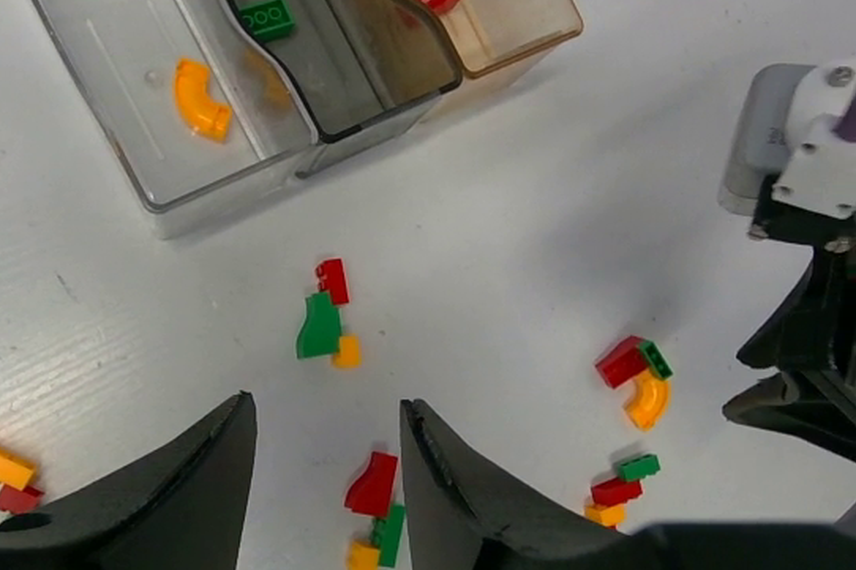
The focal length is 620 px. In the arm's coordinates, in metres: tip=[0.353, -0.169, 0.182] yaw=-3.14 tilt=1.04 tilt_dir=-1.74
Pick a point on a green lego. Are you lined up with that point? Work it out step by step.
Green lego: pixel (269, 21)
Going straight down, the gripper lands at: (246, 414)
Error right in the image ≈ 0.002 m
Error up in the image ≈ 0.206 m
Image right, in the arm's axes = (cos(yaw), sin(yaw)) = (cos(-3.14), sin(-3.14)) = (-1.000, -0.002)
Image up, in the arm's axes = (-sin(yaw), cos(yaw)) = (0.002, -1.000)
Move = error right × image right + error up × image up = 0.002 × (-1.000, -0.002) + 0.206 × (0.002, -1.000) = (-0.002, -0.206) m
New position = tip + move = (0.353, -0.169) + (-0.002, -0.206) = (0.351, -0.375) m
Distance to move = √((-0.002)² + (-0.206)²) = 0.206 m
Lined up (within 0.02 m)? 0.206 ≥ 0.02, so no
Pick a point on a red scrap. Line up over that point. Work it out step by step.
Red scrap: pixel (10, 499)
Going straight down, the gripper lands at: (246, 414)
Error right in the image ≈ -0.103 m
Error up in the image ≈ -0.040 m
Image right, in the arm's axes = (cos(yaw), sin(yaw)) = (cos(-3.14), sin(-3.14)) = (-1.000, -0.002)
Image up, in the arm's axes = (-sin(yaw), cos(yaw)) = (0.002, -1.000)
Move = error right × image right + error up × image up = -0.103 × (-1.000, -0.002) + (-0.040) × (0.002, -1.000) = (0.103, 0.040) m
New position = tip + move = (0.353, -0.169) + (0.103, 0.040) = (0.456, -0.129) m
Distance to move = √(0.103² + 0.040²) = 0.110 m
Already lined up (within 0.02 m)? 0.110 ≥ 0.02, so no
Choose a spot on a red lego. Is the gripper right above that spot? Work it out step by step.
Red lego: pixel (371, 491)
Going straight down, the gripper lands at: (246, 414)
Error right in the image ≈ 0.064 m
Error up in the image ≈ -0.038 m
Image right, in the arm's axes = (cos(yaw), sin(yaw)) = (cos(-3.14), sin(-3.14)) = (-1.000, -0.002)
Image up, in the arm's axes = (-sin(yaw), cos(yaw)) = (0.002, -1.000)
Move = error right × image right + error up × image up = 0.064 × (-1.000, -0.002) + (-0.038) × (0.002, -1.000) = (-0.064, 0.038) m
New position = tip + move = (0.353, -0.169) + (-0.064, 0.038) = (0.289, -0.131) m
Distance to move = √((-0.064)² + 0.038²) = 0.074 m
Lined up (within 0.02 m)? 0.074 ≥ 0.02, so no
